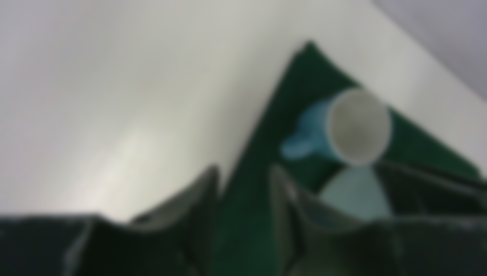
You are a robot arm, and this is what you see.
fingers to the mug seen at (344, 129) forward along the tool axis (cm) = 13.6
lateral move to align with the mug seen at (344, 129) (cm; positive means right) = +13.2
